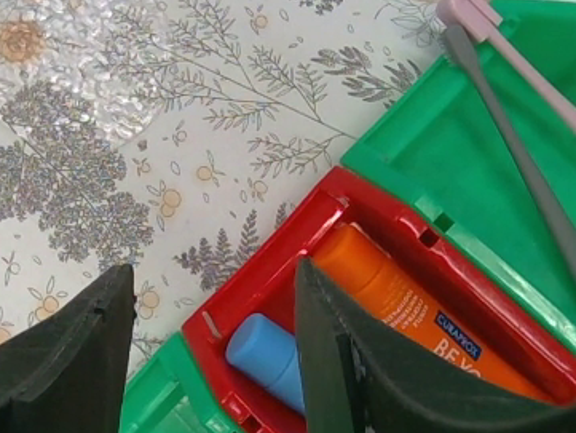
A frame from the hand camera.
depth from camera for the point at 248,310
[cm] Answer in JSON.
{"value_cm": 31.3}

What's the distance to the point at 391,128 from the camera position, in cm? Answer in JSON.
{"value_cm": 32.5}

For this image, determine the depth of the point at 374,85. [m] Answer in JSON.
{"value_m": 0.366}

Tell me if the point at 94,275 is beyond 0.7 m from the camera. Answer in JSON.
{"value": false}

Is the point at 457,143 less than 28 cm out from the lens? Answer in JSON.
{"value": false}

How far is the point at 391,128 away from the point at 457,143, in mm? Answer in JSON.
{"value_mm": 53}

